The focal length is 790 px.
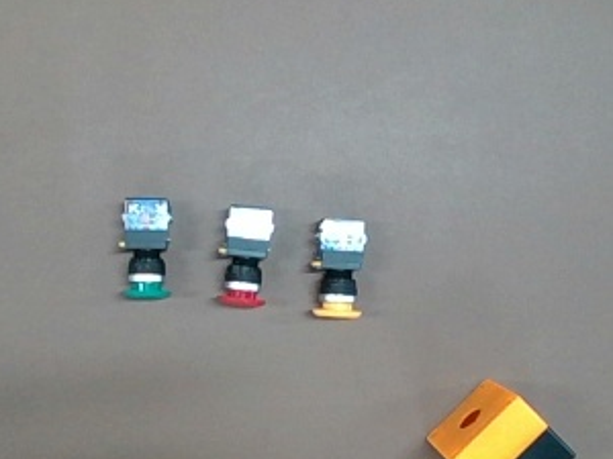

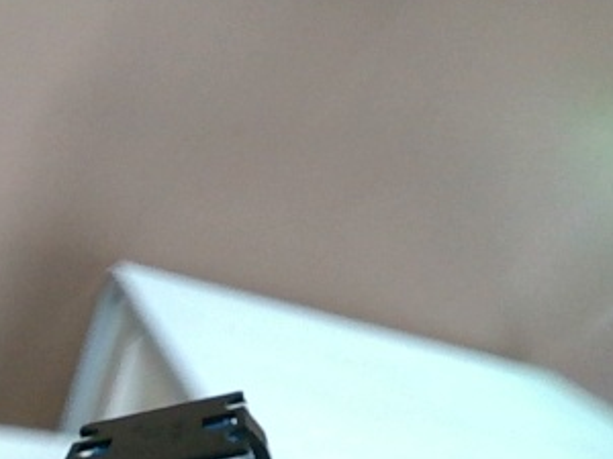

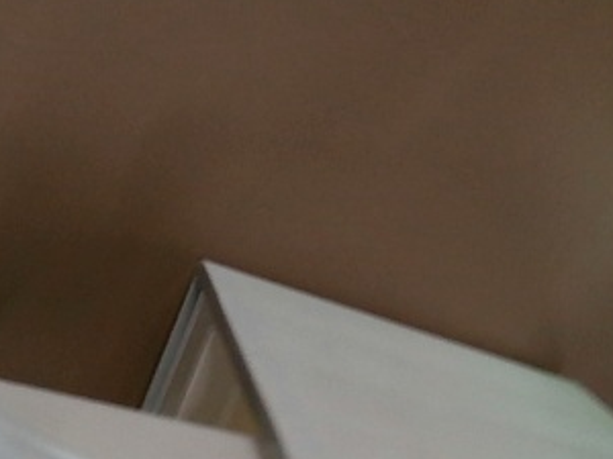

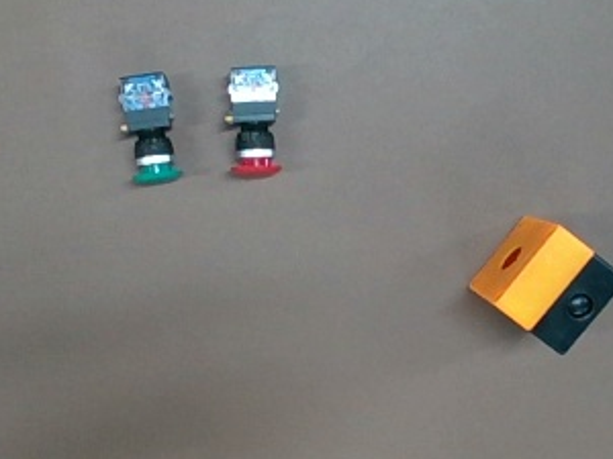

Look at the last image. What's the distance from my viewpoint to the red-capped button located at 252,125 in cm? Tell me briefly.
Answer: It's about 59.6 cm away.
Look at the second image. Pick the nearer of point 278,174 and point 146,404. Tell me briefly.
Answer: Point 146,404 is in front.
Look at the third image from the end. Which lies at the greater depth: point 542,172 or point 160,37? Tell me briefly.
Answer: My answer is point 542,172.
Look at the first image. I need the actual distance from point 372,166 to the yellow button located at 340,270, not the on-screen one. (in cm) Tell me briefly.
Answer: Looks like 8.9 cm.
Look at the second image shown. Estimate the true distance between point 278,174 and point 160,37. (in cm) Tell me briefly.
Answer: It comes to 11.0 cm.
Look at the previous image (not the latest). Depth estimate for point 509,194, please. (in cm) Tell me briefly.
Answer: Around 61.8 cm.
